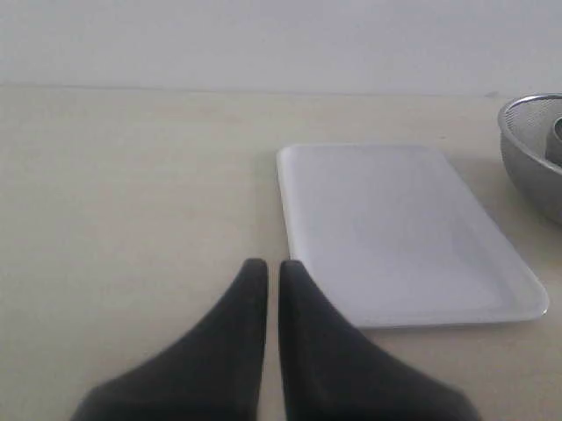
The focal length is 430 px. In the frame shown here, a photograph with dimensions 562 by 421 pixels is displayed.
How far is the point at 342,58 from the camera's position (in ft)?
2.08

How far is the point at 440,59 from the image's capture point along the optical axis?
64.1 cm

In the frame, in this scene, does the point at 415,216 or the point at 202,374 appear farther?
the point at 415,216

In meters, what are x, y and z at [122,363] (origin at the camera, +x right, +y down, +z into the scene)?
(-0.102, 0.112, 0.283)

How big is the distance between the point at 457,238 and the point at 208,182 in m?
0.25

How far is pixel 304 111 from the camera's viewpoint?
61.2 cm

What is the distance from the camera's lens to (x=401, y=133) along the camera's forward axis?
56.8cm

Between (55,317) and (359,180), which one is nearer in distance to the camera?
(55,317)

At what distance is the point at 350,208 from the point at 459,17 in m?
0.36

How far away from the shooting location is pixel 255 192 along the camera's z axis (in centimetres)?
44.5

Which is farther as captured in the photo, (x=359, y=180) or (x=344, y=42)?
(x=344, y=42)

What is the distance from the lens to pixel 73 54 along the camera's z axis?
24.06 inches

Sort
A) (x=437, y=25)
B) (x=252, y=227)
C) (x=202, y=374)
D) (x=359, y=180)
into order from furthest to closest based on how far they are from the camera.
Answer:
(x=437, y=25), (x=359, y=180), (x=252, y=227), (x=202, y=374)

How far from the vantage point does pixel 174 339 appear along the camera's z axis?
0.979 feet

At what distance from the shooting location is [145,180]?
45.3 centimetres

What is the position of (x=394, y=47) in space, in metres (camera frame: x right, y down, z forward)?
(0.166, -0.207, 0.627)

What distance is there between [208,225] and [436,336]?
0.21 metres

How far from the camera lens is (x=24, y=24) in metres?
0.58

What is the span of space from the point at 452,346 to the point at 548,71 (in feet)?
1.77

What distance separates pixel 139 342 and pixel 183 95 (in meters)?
0.42

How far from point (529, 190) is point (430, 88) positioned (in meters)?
0.33

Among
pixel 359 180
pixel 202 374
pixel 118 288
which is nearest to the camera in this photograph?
pixel 202 374

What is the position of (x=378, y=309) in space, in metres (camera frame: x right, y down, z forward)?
(0.075, 0.089, 0.327)
